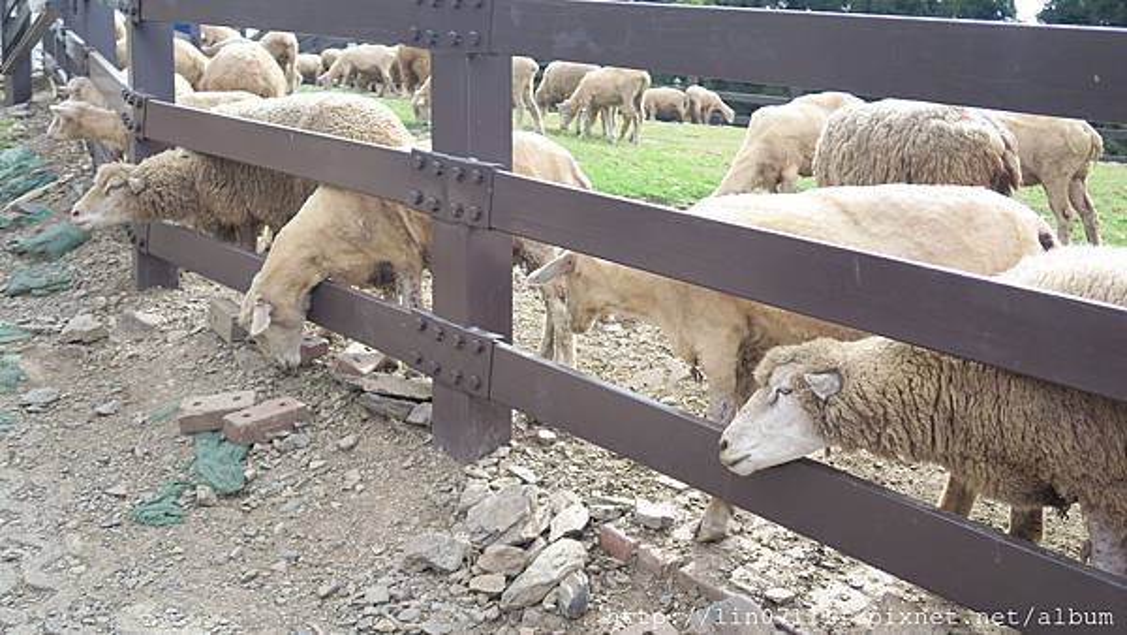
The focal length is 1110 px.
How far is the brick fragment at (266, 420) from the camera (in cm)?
470.3
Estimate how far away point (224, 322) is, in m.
5.680
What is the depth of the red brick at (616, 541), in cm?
367.6
